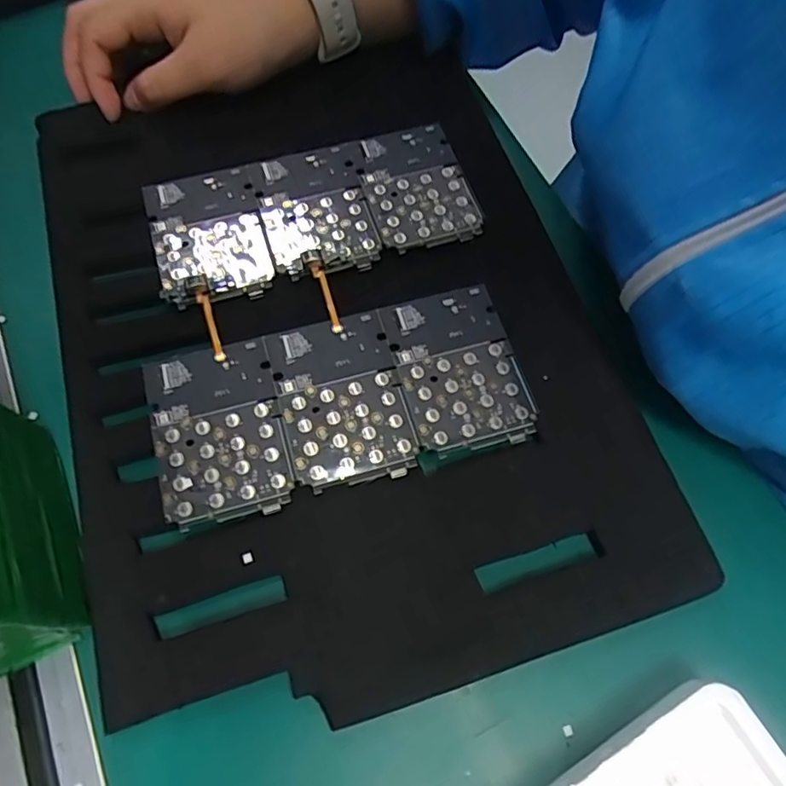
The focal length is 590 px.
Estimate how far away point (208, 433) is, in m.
0.256
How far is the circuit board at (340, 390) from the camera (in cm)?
26.5
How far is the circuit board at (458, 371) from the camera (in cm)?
27.4
